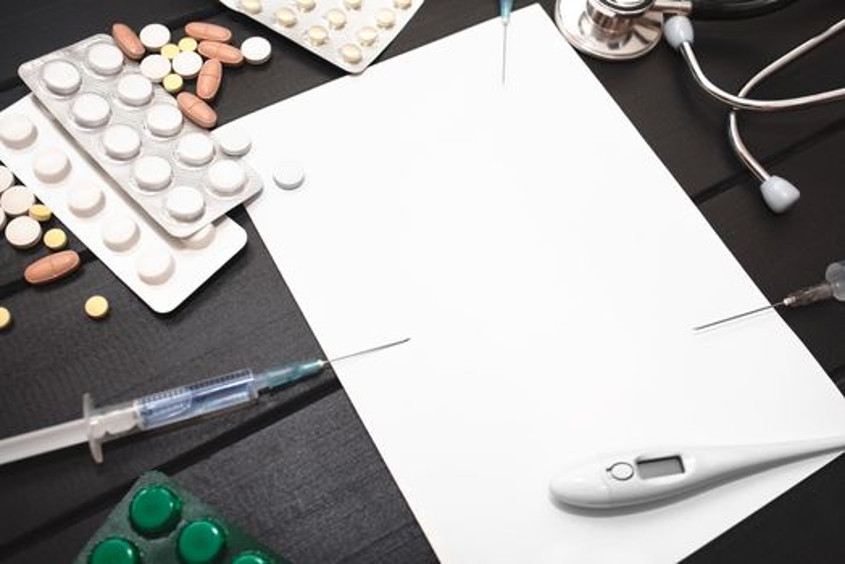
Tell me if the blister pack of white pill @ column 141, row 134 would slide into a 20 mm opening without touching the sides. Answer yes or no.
no

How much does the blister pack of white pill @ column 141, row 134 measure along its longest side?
100 mm

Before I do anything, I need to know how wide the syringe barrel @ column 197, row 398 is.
13 mm

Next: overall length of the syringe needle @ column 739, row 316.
39 mm

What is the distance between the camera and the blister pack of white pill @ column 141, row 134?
498 mm

